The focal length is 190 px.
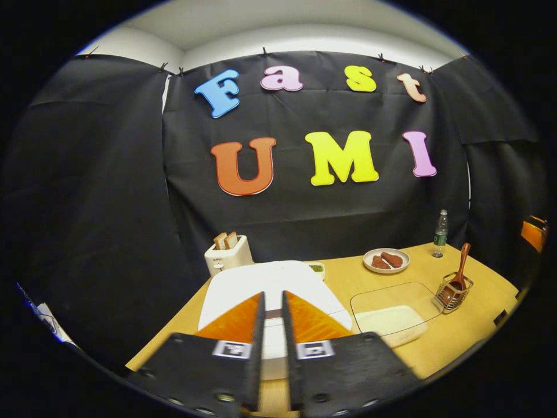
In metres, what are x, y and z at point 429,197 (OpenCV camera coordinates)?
(0.769, -0.070, 0.712)

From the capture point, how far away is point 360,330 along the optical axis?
29.8 cm

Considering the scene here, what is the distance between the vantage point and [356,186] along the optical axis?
0.776 m

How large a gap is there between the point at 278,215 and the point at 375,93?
2.870 ft

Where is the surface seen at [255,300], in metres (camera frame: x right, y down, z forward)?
(-0.017, 0.074, 0.117)

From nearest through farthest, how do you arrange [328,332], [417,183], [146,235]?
1. [328,332]
2. [146,235]
3. [417,183]

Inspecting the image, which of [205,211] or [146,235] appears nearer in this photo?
[146,235]

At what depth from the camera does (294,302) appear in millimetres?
115

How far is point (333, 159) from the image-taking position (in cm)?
77.2

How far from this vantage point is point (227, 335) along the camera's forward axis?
0.230ft

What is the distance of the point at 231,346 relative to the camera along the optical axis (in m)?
0.055

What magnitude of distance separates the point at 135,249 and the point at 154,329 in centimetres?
45.0

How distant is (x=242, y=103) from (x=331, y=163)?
0.549 m

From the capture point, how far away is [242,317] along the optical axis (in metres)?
0.092

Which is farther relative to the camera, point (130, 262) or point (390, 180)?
point (390, 180)

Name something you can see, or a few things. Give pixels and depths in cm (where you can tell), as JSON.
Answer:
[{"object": "spoon", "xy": [460, 270]}, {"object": "white rice cooker", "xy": [235, 287]}, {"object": "toaster", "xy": [226, 252], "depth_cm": 53.9}]

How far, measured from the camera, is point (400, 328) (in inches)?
10.15

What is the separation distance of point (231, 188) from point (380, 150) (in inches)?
28.28
